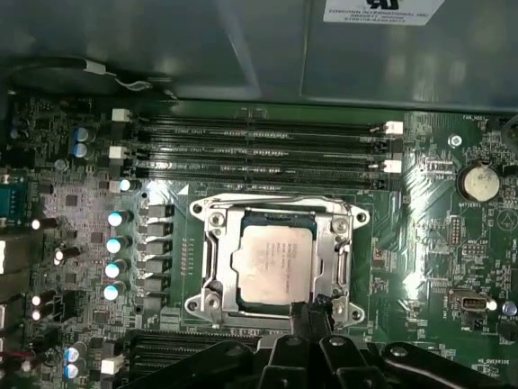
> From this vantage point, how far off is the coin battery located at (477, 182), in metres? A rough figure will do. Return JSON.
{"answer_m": 0.20}
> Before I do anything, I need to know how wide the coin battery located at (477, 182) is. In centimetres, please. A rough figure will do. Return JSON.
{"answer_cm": 2}
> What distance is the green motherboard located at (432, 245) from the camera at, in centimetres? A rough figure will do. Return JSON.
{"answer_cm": 21}
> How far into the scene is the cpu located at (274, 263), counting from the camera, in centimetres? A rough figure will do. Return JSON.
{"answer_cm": 20}
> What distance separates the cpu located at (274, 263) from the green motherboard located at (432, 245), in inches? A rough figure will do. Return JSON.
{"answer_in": 4}
